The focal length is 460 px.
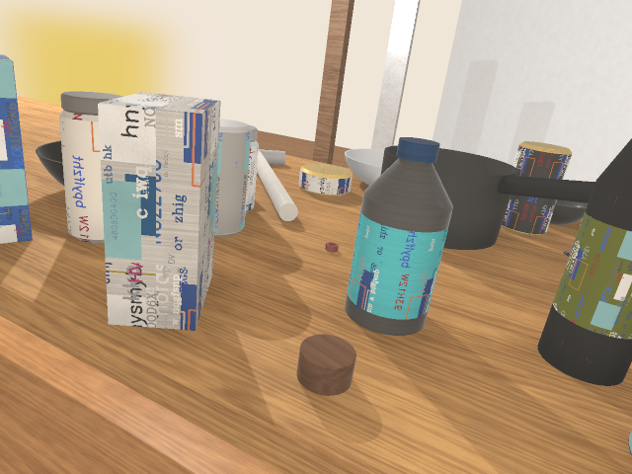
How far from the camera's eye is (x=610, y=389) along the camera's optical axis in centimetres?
33.5

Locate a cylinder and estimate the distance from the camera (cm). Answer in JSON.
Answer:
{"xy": [326, 364], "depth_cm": 28.2}

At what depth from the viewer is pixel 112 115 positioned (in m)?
0.274

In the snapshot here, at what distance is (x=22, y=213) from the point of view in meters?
0.426

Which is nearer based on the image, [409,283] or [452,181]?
[409,283]

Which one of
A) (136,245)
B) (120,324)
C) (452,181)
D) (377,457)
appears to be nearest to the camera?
(377,457)

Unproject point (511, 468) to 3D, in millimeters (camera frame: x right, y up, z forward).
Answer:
(106, -126, 254)

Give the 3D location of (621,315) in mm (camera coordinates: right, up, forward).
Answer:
(207, -53, 318)

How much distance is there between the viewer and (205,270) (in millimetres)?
365

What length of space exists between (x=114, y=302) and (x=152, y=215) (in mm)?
74

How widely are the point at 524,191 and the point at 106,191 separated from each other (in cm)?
43.5

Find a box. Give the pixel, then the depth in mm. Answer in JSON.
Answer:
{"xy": [158, 206], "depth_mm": 297}

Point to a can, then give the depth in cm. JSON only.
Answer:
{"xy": [530, 209], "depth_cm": 63.7}

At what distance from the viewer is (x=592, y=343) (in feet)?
1.084

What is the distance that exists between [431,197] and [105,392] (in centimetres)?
115.0

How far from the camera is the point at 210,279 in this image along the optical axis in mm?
409

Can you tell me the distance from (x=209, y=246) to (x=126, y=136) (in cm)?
12.5

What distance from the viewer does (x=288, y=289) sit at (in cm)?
41.3

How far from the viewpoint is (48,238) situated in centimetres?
44.9
